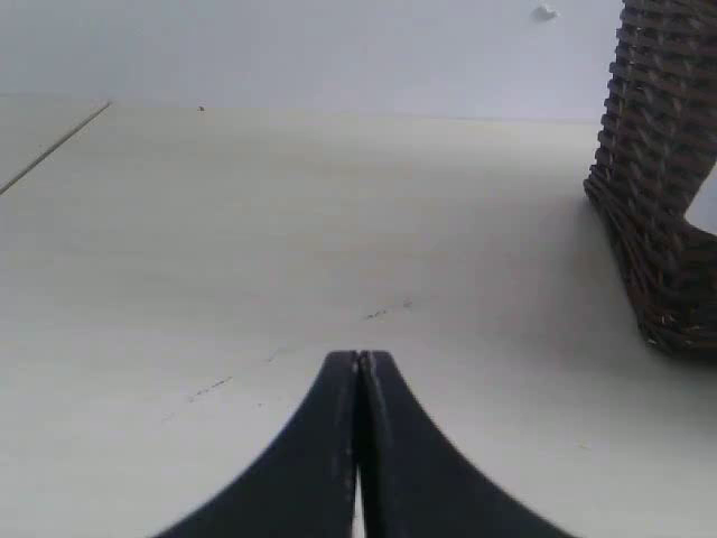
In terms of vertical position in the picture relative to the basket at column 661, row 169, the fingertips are further down.
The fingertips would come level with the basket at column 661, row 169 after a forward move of 310mm.
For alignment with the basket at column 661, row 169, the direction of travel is right.
